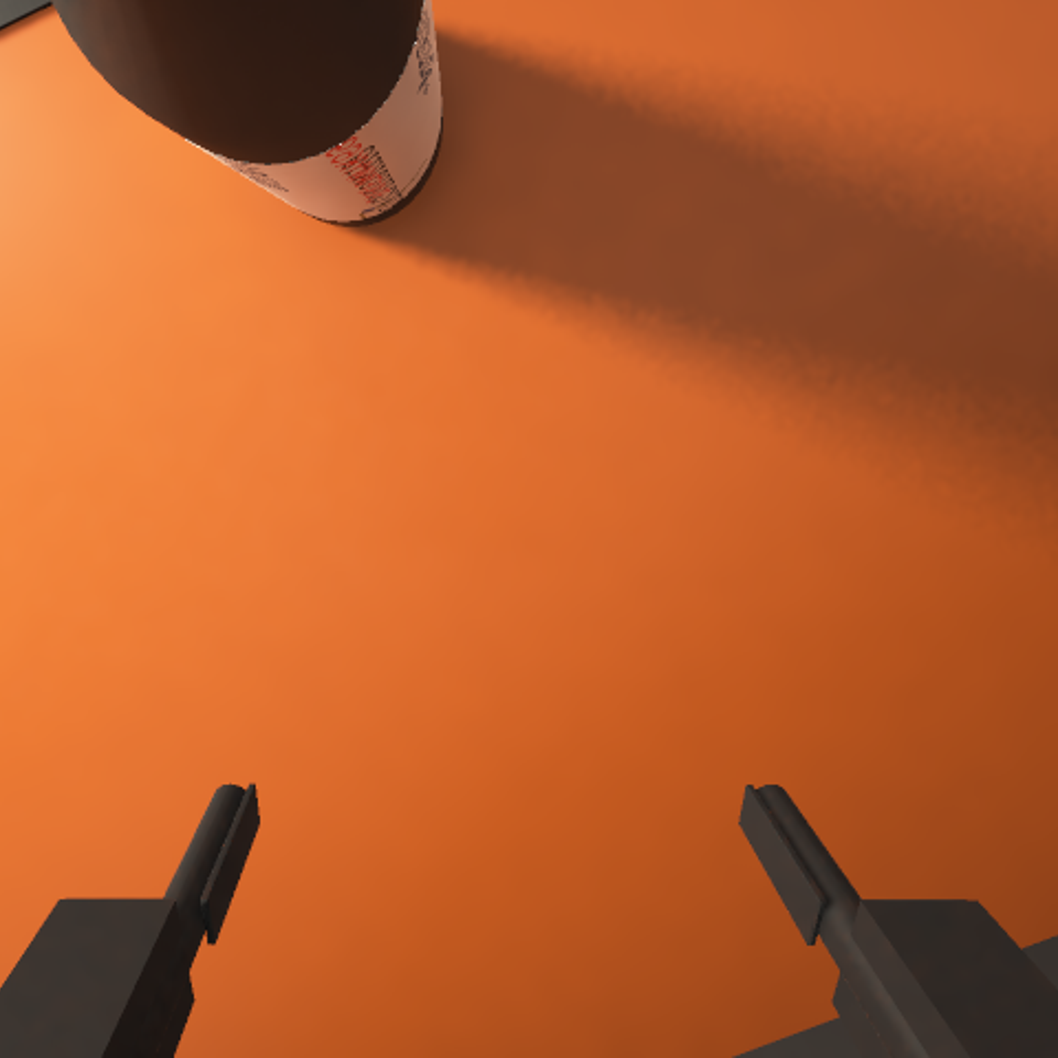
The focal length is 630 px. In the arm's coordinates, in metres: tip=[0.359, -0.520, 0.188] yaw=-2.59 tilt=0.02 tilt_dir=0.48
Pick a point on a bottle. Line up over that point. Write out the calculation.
Bottle: pixel (283, 91)
Going straight down, the gripper lands at: (482, 558)
Gap right in the picture ≈ -0.037 m
Gap up in the picture ≈ 0.129 m
Picture right, in the arm's axes = (cos(yaw), sin(yaw)) = (cos(-2.59), sin(-2.59)) = (-0.852, -0.524)
Picture up, in the arm's axes = (-sin(yaw), cos(yaw)) = (0.524, -0.852)
Move = gap right × picture right + gap up × picture up = -0.037 × (-0.852, -0.524) + 0.129 × (0.524, -0.852) = (0.099, -0.091) m
Goal = tip + move = (0.359, -0.520) + (0.099, -0.091) = (0.458, -0.611) m
Distance to move = √(0.099² + (-0.091)²) = 0.134 m
Lined up before the move (within 0.02 m)? 0.134 ≥ 0.02, so no
